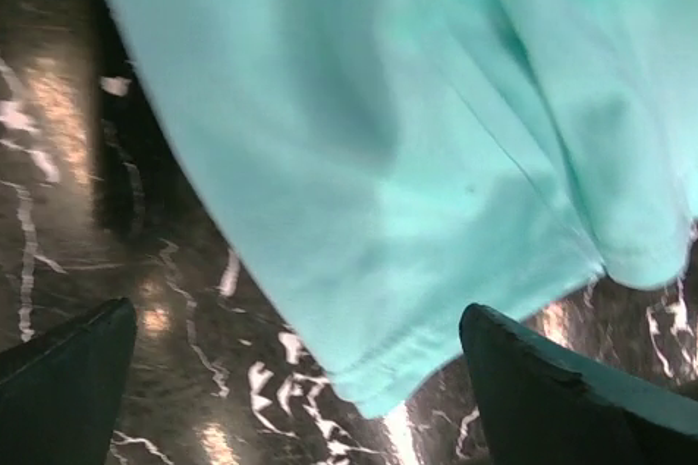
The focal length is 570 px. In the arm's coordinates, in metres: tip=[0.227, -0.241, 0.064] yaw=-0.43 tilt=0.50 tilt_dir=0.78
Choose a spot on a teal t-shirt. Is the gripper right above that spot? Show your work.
Teal t-shirt: at (436, 101)
Where the gripper would land: (274, 253)
Gap right in the picture ≈ 0.051 m
Gap up in the picture ≈ 0.049 m
Picture right, in the arm's axes = (cos(yaw), sin(yaw)) = (cos(-0.43), sin(-0.43)) = (0.909, -0.417)
Picture up, in the arm's axes = (-sin(yaw), cos(yaw)) = (0.417, 0.909)
Move = gap right · picture right + gap up · picture up = 0.051 · (0.909, -0.417) + 0.049 · (0.417, 0.909) = (0.067, 0.023) m
Goal = tip + move = (0.227, -0.241) + (0.067, 0.023) = (0.294, -0.218) m
Distance to move = √(0.067² + 0.023²) = 0.071 m
Lined up (within 0.02 m)? 0.071 ≥ 0.02, so no
